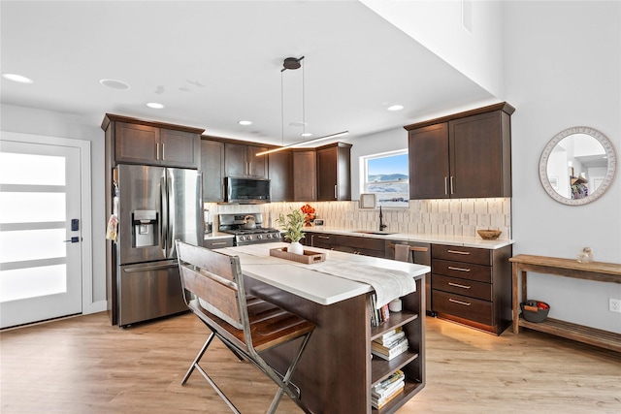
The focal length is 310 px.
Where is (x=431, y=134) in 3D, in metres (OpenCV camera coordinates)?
(1.50, -0.90, 3.83)

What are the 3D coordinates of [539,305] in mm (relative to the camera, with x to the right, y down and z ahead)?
(2307, 995, 3102)

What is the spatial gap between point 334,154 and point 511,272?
3.03 meters

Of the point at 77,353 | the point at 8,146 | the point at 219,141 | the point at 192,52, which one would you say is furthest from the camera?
the point at 219,141

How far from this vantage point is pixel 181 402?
2.11 metres

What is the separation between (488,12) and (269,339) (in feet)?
12.3

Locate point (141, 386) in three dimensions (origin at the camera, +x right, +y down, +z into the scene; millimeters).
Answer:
(-1266, 1342, 2307)

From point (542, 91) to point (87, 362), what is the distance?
5056 millimetres

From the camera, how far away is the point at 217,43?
6.95ft

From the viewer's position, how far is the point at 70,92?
299 centimetres

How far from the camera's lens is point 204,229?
4.28m

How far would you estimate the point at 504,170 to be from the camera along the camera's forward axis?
3.29 meters

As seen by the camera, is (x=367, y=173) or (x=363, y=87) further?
(x=367, y=173)

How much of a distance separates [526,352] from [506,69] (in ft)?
9.57

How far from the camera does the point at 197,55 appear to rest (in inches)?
90.2

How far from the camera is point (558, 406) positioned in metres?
2.02

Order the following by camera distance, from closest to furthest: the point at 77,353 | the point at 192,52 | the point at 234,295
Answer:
the point at 234,295, the point at 192,52, the point at 77,353

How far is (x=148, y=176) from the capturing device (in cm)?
359

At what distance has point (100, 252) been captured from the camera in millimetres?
3984

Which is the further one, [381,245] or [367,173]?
[367,173]

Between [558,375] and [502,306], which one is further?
[502,306]

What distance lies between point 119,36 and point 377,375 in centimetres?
265

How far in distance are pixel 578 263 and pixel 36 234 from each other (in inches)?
224
